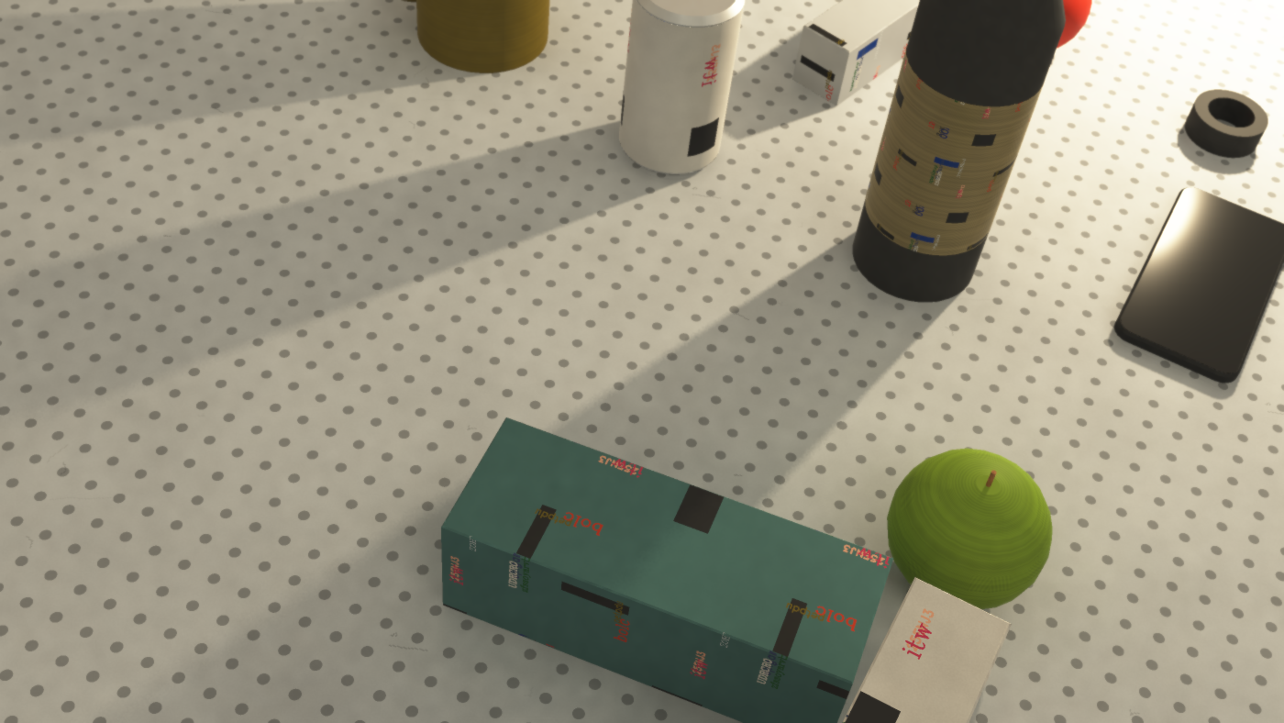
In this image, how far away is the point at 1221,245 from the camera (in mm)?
934

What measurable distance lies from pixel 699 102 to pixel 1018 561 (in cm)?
35.1

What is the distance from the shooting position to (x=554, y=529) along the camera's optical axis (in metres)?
0.68

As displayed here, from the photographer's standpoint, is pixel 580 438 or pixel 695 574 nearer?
pixel 695 574

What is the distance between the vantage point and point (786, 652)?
0.64m

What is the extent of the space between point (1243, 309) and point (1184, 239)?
0.06 m

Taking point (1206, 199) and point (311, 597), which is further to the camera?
point (1206, 199)

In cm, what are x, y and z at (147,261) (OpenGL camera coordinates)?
(-28.6, 5.8, -85.4)

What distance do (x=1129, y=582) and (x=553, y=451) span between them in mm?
310

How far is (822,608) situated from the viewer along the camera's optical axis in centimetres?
66.0

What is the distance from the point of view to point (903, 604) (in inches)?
21.64

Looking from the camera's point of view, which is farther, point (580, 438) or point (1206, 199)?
point (1206, 199)

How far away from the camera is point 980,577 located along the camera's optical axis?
699 millimetres

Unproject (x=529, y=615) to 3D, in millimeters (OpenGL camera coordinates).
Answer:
(-53, -120, -697)

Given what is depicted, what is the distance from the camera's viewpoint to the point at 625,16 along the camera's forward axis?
1050mm

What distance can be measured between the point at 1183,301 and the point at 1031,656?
0.922ft

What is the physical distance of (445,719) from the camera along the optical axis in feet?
2.24

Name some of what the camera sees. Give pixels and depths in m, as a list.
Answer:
- box (660, 580): 0.662 m
